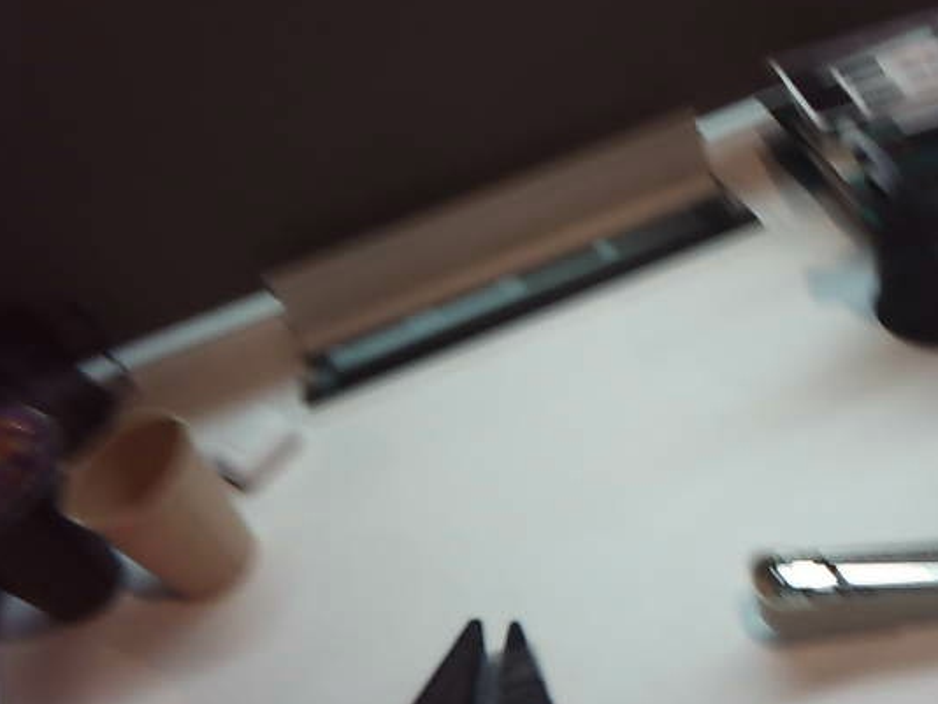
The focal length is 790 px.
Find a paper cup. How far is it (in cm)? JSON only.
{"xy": [178, 527], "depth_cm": 43.2}
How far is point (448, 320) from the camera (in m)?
0.612
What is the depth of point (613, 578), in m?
0.417
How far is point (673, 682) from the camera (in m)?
0.372
